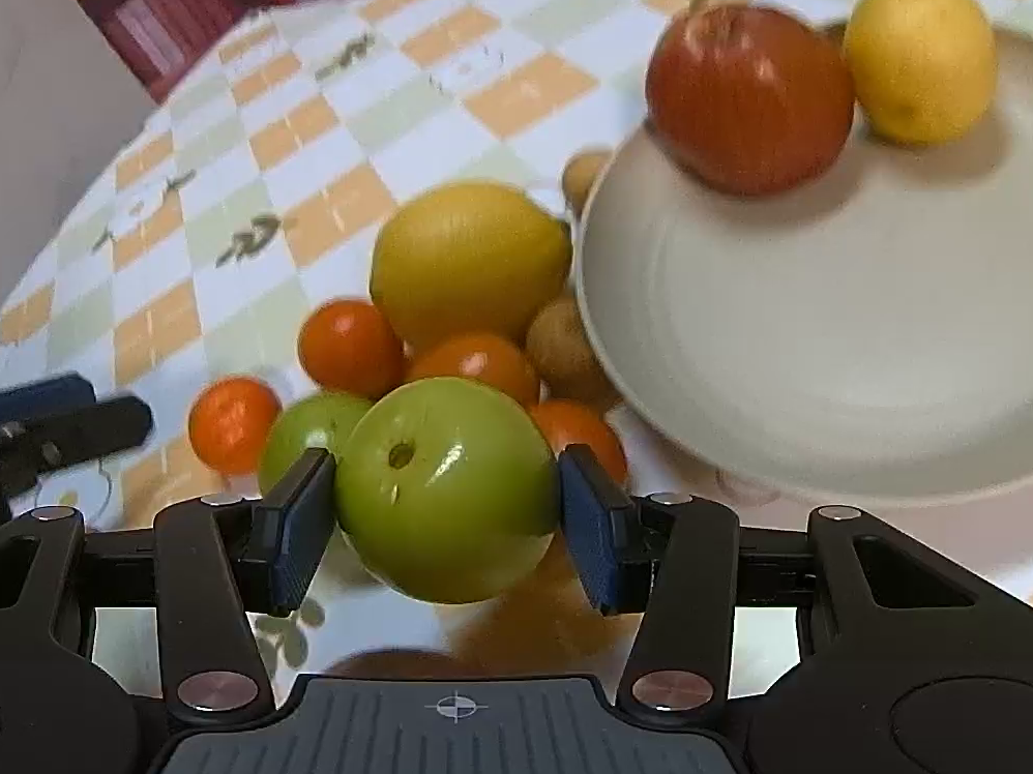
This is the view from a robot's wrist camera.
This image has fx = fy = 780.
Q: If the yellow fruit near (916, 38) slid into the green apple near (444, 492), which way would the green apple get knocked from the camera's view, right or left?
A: Left
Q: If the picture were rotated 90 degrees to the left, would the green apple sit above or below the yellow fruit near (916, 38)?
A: Below
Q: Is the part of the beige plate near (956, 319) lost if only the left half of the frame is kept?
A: Yes
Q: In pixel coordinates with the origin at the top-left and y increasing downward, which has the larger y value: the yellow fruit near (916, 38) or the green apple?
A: The green apple
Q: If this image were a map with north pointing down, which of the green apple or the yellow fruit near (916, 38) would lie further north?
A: The green apple
